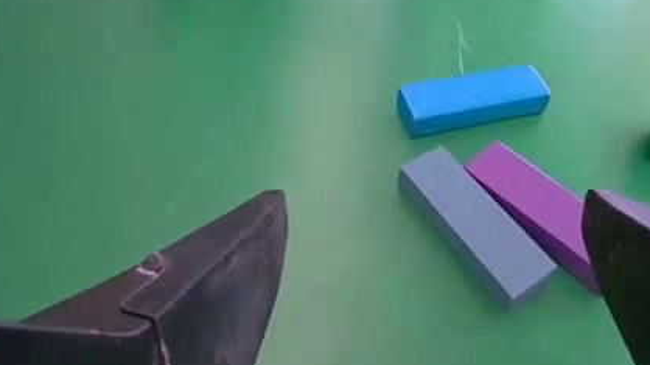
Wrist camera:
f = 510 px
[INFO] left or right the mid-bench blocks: Right
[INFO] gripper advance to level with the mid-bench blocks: 0.10 meters
